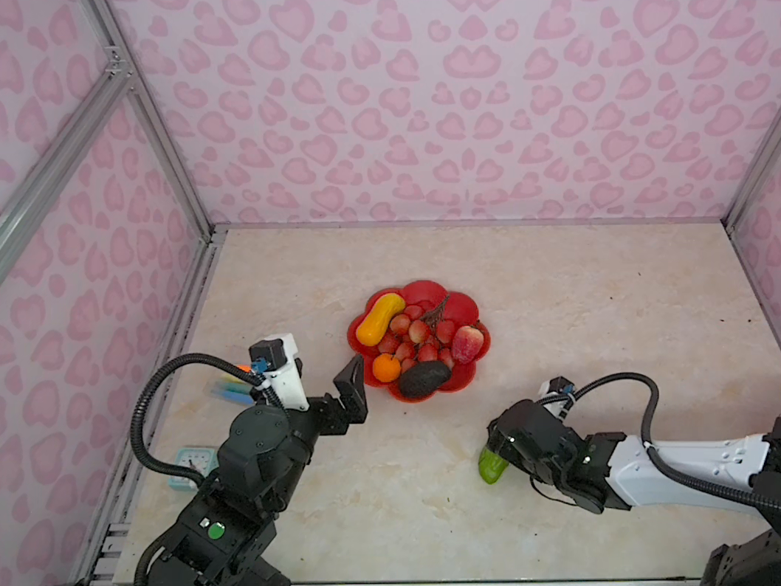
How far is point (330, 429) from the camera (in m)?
0.67
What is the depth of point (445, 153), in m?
1.13
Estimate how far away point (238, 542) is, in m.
0.53
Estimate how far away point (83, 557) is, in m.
0.85
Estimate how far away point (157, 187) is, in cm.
109.9
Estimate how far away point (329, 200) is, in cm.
122.1
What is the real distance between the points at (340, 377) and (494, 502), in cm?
36.4
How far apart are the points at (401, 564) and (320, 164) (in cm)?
75.9
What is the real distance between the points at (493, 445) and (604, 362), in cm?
31.6
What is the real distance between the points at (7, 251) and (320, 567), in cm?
59.3
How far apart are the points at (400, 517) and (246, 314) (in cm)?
50.6
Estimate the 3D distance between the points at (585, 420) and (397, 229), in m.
0.57
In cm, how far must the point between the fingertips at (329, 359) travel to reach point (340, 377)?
9.2
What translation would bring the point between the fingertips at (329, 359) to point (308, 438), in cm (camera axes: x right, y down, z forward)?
-0.2, 7.4, -10.9
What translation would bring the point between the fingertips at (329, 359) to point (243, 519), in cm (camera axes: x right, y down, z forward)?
-4.8, 13.0, -19.2
